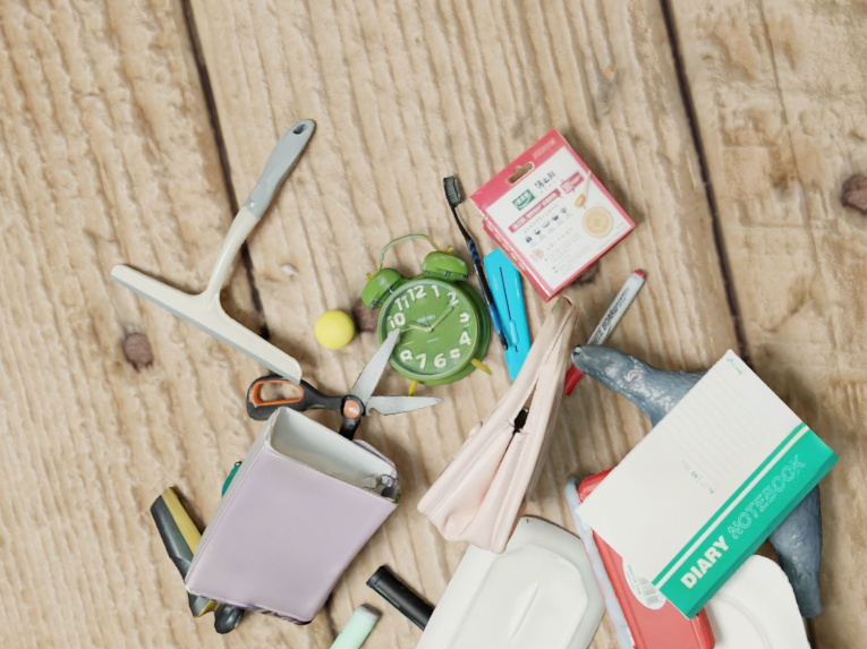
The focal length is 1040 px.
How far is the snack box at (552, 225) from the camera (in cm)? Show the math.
Edges: (508, 164), (592, 265)
Actual size across the line of sight ≈ 13.1 cm
Apparent size = √((592 − 508)² + (265 − 164)²) = 131 px
Depth = focal length × actual size / apparent size = 1040 × 13.1 / 131 = 104.0 cm
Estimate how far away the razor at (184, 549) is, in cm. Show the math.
Edges: (156, 498), (229, 632)
Actual size across the line of sight ≈ 16.2 cm
Apparent size = √((229 − 156)² + (632 − 498)²) = 153 px
Depth = focal length × actual size / apparent size = 1040 × 16.2 / 153 = 110.1 cm
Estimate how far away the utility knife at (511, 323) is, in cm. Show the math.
Edges: (490, 252), (517, 375)
Actual size across the line of sight ≈ 13.0 cm
Apparent size = √((517 − 490)² + (375 − 252)²) = 126 px
Depth = focal length × actual size / apparent size = 1040 × 13.0 / 126 = 107.3 cm
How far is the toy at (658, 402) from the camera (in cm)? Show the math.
Edges: (580, 346), (822, 610)
Actual size across the line of sight ≈ 35.2 cm
Apparent size = √((822 − 580)² + (610 − 346)²) = 358 px
Depth = focal length × actual size / apparent size = 1040 × 35.2 / 358 = 102.3 cm
